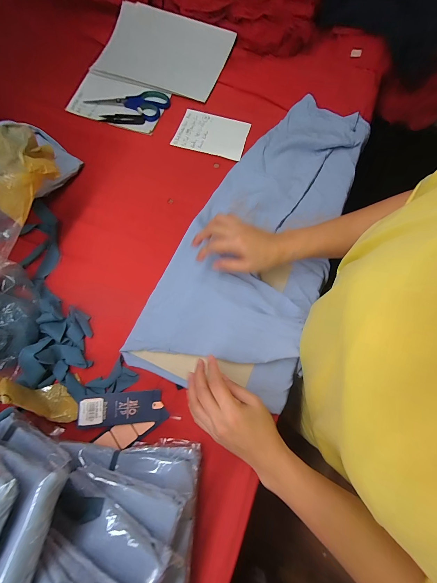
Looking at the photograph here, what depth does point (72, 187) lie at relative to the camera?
46.6cm

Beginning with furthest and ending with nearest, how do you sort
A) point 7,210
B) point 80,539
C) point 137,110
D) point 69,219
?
point 137,110
point 69,219
point 7,210
point 80,539

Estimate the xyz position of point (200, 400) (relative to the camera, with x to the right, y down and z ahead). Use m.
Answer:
(-0.022, 0.136, 0.294)

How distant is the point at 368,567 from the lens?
0.23m

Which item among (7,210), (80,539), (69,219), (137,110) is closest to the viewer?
(80,539)

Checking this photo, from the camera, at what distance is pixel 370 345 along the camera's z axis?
0.22m

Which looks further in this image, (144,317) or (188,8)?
(188,8)

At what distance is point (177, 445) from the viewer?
1.137 ft

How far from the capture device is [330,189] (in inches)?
18.62

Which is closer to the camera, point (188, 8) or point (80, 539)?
point (80, 539)

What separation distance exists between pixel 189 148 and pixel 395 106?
0.56 meters

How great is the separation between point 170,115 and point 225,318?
469 mm

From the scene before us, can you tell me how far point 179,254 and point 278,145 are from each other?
305mm

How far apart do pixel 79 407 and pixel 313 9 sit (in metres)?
0.87

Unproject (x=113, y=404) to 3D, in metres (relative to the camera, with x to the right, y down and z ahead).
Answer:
(-0.158, 0.172, 0.357)

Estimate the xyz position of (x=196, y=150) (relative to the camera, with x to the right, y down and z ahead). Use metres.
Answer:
(-0.045, -0.289, 0.485)

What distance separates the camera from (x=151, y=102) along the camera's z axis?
1.685 ft

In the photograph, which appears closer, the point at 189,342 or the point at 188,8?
the point at 189,342

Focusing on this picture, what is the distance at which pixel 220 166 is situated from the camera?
0.48 meters

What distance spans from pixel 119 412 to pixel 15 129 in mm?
450

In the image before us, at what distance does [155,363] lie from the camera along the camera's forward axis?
0.38 meters

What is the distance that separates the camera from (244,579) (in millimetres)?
912

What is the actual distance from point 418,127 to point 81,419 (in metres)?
1.01
